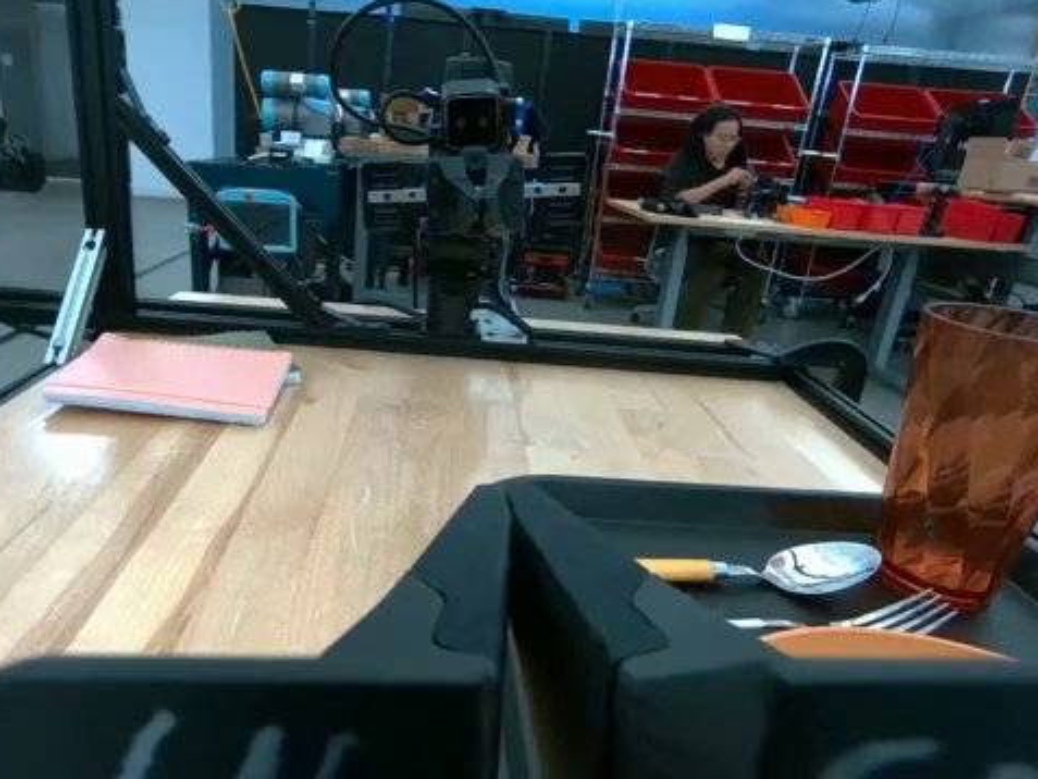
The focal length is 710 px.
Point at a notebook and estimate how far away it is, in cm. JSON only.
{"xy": [140, 375], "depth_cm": 58.8}
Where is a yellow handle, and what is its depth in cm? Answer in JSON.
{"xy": [686, 569], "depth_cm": 38.9}
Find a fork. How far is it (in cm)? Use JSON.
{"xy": [923, 612], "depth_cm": 38.0}
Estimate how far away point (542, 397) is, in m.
0.658
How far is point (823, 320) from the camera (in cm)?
390.5
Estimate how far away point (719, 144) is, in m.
3.272
